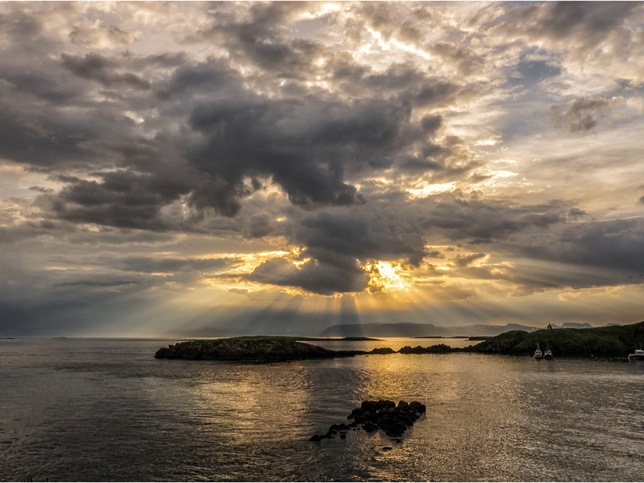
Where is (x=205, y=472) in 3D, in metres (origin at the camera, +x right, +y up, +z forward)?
(-9.08, -18.09, 32.08)

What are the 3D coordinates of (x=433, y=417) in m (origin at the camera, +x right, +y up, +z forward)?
(13.71, -21.69, 49.88)

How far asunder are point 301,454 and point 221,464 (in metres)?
6.83

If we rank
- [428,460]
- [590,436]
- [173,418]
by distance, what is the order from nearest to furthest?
[428,460] < [590,436] < [173,418]

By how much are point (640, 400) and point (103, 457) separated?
7221 centimetres

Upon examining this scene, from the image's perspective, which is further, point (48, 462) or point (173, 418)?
point (173, 418)

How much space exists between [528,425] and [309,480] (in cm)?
2900

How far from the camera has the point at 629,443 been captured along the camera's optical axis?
127 feet

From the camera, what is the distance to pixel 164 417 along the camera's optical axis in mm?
50449

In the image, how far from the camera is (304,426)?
45.4 meters

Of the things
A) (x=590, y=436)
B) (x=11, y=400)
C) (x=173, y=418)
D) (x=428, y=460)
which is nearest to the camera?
(x=428, y=460)

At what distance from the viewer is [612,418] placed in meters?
48.8

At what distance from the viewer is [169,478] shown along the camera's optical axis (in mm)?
30982

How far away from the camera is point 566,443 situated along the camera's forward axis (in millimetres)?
38875

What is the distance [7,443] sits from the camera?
132 ft

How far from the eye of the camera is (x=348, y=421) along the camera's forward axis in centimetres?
4809

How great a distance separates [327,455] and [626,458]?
84.0 feet

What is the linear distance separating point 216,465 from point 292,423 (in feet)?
47.9

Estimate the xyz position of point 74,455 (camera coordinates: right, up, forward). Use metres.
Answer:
(-21.70, -18.87, 36.28)

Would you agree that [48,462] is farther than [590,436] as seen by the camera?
No

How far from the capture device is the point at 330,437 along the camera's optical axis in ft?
134

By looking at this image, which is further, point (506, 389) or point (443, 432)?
point (506, 389)

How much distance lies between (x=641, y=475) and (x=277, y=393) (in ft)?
163
